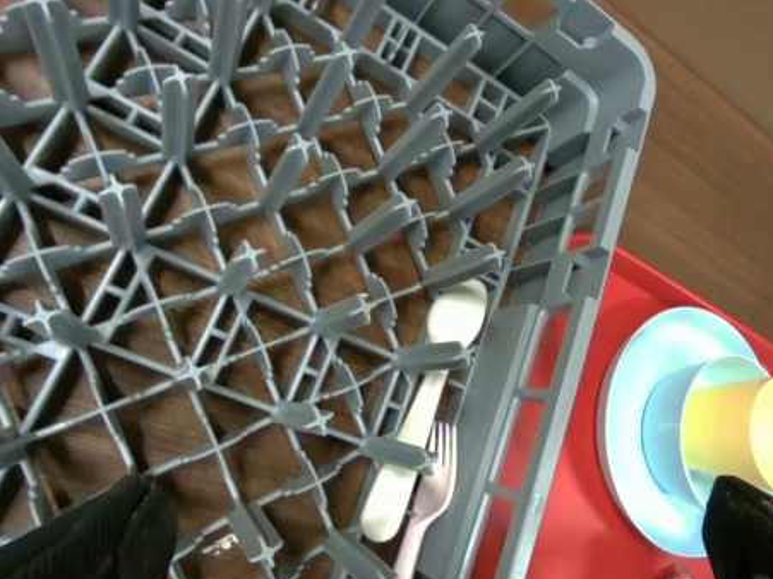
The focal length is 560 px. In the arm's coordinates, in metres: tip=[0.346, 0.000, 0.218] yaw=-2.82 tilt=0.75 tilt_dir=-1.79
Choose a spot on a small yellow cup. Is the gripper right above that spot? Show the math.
Small yellow cup: pixel (753, 420)
Spot straight below the gripper: (253, 434)
Offset right in the picture ≈ 0.283 m
Offset up in the picture ≈ 0.008 m
Picture right, in the arm's axes = (cos(yaw), sin(yaw)) = (cos(-2.82), sin(-2.82)) = (-0.949, -0.316)
Picture up, in the arm's axes = (-sin(yaw), cos(yaw)) = (0.316, -0.949)
Move = offset right × picture right + offset up × picture up = 0.283 × (-0.949, -0.316) + 0.008 × (0.316, -0.949) = (-0.266, -0.097) m
Goal = tip + move = (0.346, 0.000) + (-0.266, -0.097) = (0.080, -0.097) m
Distance to move = √((-0.266)² + (-0.097)²) = 0.283 m
Lined up (within 0.02 m)? 0.283 ≥ 0.02, so no
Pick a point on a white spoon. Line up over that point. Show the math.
White spoon: pixel (456, 316)
Spot straight below the gripper: (253, 434)
Offset right in the picture ≈ 0.109 m
Offset up in the picture ≈ 0.069 m
Picture right, in the arm's axes = (cos(yaw), sin(yaw)) = (cos(-2.82), sin(-2.82)) = (-0.949, -0.316)
Picture up, in the arm's axes = (-sin(yaw), cos(yaw)) = (0.316, -0.949)
Move = offset right × picture right + offset up × picture up = 0.109 × (-0.949, -0.316) + 0.069 × (0.316, -0.949) = (-0.082, -0.100) m
Goal = tip + move = (0.346, 0.000) + (-0.082, -0.100) = (0.264, -0.100) m
Distance to move = √((-0.082)² + (-0.100)²) = 0.129 m
Lined up before moving (within 0.02 m)? 0.129 ≥ 0.02, so no
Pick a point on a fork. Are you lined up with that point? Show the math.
Fork: pixel (432, 509)
Spot straight below the gripper: (253, 434)
Offset right in the picture ≈ 0.093 m
Offset up in the picture ≈ -0.040 m
Picture right, in the arm's axes = (cos(yaw), sin(yaw)) = (cos(-2.82), sin(-2.82)) = (-0.949, -0.316)
Picture up, in the arm's axes = (-sin(yaw), cos(yaw)) = (0.316, -0.949)
Move = offset right × picture right + offset up × picture up = 0.093 × (-0.949, -0.316) + (-0.040) × (0.316, -0.949) = (-0.101, 0.009) m
Goal = tip + move = (0.346, 0.000) + (-0.101, 0.009) = (0.245, 0.009) m
Distance to move = √((-0.101)² + 0.009²) = 0.101 m
Lined up (within 0.02 m)? 0.101 ≥ 0.02, so no
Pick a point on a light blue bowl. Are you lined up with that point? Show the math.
Light blue bowl: pixel (688, 483)
Spot straight below the gripper: (253, 434)
Offset right in the picture ≈ 0.279 m
Offset up in the picture ≈ -0.036 m
Picture right, in the arm's axes = (cos(yaw), sin(yaw)) = (cos(-2.82), sin(-2.82)) = (-0.949, -0.316)
Picture up, in the arm's axes = (-sin(yaw), cos(yaw)) = (0.316, -0.949)
Move = offset right × picture right + offset up × picture up = 0.279 × (-0.949, -0.316) + (-0.036) × (0.316, -0.949) = (-0.276, -0.054) m
Goal = tip + move = (0.346, 0.000) + (-0.276, -0.054) = (0.070, -0.054) m
Distance to move = √((-0.276)² + (-0.054)²) = 0.281 m
Lined up (within 0.02 m)? 0.281 ≥ 0.02, so no
